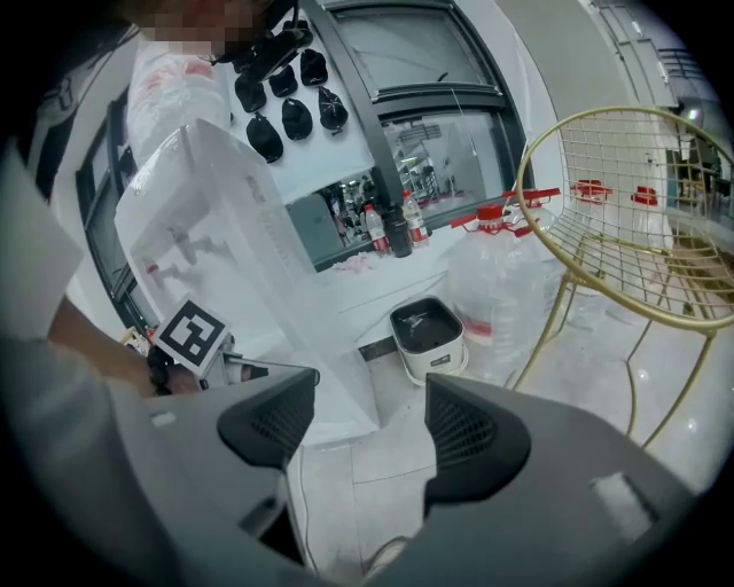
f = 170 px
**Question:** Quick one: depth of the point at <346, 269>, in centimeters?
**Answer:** I'd say 73 cm.

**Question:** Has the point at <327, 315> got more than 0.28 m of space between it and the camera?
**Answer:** Yes

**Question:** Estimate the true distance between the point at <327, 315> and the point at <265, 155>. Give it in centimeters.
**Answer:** It's about 82 cm.

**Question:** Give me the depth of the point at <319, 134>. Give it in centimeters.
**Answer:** 66 cm from the camera.

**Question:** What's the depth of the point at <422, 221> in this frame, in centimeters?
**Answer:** 64 cm, roughly.

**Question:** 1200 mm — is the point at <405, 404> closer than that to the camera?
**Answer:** Yes

